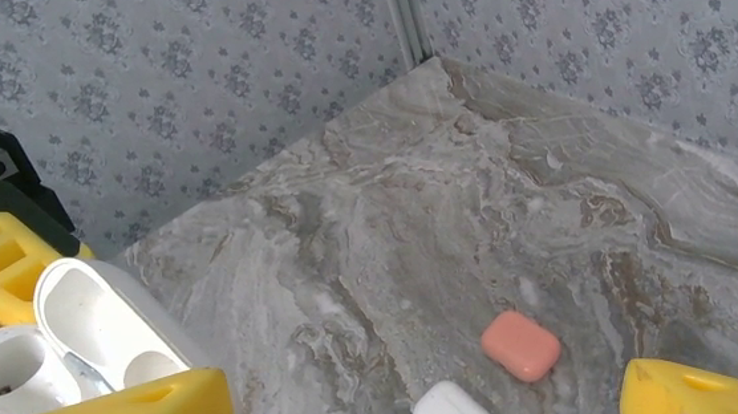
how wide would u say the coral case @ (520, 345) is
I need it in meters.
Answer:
0.06 m
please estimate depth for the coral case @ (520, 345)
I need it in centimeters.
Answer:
40 cm
